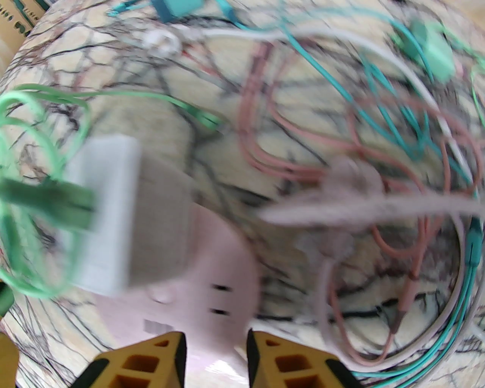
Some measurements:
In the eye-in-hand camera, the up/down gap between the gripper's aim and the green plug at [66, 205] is 5 centimeters up.
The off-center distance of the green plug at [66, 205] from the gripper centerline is 5 centimeters to the left.
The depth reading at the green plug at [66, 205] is 7 centimeters.
